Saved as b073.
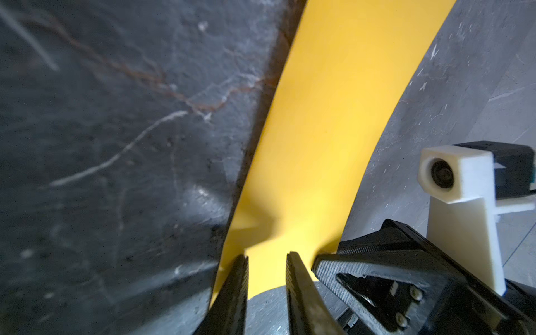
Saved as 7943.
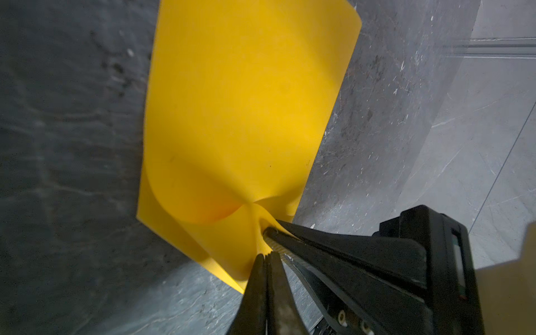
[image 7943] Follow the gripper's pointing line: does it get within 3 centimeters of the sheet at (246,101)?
nope
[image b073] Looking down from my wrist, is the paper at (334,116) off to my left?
nope
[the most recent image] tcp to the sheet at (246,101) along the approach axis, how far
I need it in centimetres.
Around 1.7 centimeters to go.
